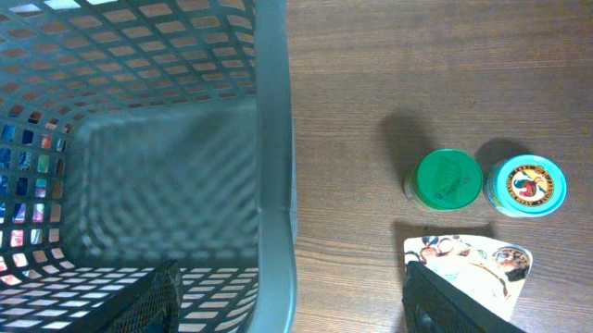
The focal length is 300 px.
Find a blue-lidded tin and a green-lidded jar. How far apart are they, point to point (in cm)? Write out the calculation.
Blue-lidded tin: at (525, 186), depth ≈ 34.9 cm
Green-lidded jar: at (443, 181), depth ≈ 31.8 cm
Gap in the image plane ≈ 11.3 cm
Depth gap = 34.9 - 31.8 = 3.1 cm
Distance = sqrt(gap in the image plane^2 + depth gap^2) = sqrt(11.3^2 + 3.1^2) = 11.7 cm
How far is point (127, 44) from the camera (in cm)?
31.3
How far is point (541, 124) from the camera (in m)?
0.384
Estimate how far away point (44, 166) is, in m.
0.416
